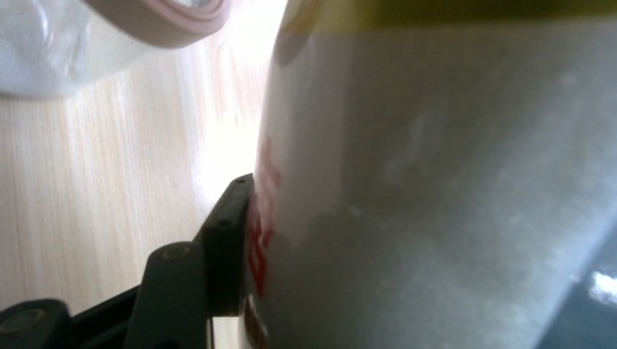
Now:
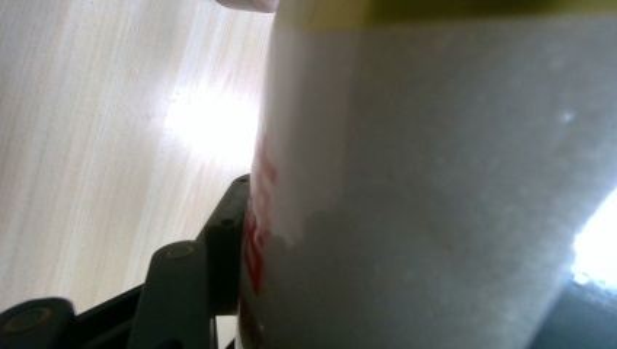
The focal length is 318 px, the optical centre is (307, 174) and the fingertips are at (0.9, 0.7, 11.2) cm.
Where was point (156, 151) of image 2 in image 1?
[196, 212]
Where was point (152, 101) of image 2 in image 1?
[172, 170]
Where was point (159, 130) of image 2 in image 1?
[190, 192]
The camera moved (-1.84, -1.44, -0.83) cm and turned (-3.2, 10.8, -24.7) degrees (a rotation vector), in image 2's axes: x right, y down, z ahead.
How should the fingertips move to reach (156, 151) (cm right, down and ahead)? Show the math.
In image 1: (196, 212)
Lens distortion: small
Without the rotation = (196, 212) rotated by (3.2, -10.8, 24.7) degrees = (122, 129)
Shift in x = 122 − 156 = -34 px
Pixels from centre = 122 − 307 = -185 px
Depth = (focal length × move right − pixels from centre × move ahead) ÷ shift = (318 × (-1.84) − (-185) × (-0.83)) ÷ (-34) = (-585.12 − 153.55) ÷ (-34) = -738.67 ÷ (-34) = 21.7 cm
Right of the camera = (x − centre x) × depth ÷ focal length = (156 − 307) × 21.7 ÷ 318 = -10.3 cm
Down from the camera = (y − centre y) × depth ÷ focal length = (151 − 174) × 21.7 ÷ 318 = -1.6 cm
From the fingertips = (right, down, depth) − fingertips = (-10.3, -1.6, 21.7) − (0.9, 0.7, 11.2) = (-11.2, -2.3, 10.5) cm
Would the fingertips close on that exact spot? no
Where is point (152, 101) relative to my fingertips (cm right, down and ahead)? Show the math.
In image 1: (172, 170)
Lens distortion: small
Without the rotation = (172, 170) rotated by (3.2, -10.8, 24.7) degrees = (115, 75)
Shift in x = 115 − 152 = -37 px
Pixels from centre = 115 − 307 = -192 px
Depth = (focal length × move right − pixels from centre × move ahead) ÷ shift = (318 × (-1.84) − (-192) × (-0.83)) ÷ (-37) = (-585.12 − 159.36) ÷ (-37) = -744.48 ÷ (-37) = 20.1 cm
Right of the camera = (x − centre x) × depth ÷ focal length = (152 − 307) × 20.1 ÷ 318 = -9.8 cm
Down from the camera = (y − centre y) × depth ÷ focal length = (101 − 174) × 20.1 ÷ 318 = -4.6 cm
From the fingertips = (right, down, depth) − fingertips = (-9.8, -4.6, 20.1) − (0.9, 0.7, 11.2) = (-10.7, -5.3, 8.9) cm
Would the fingertips close on that exact spot? no
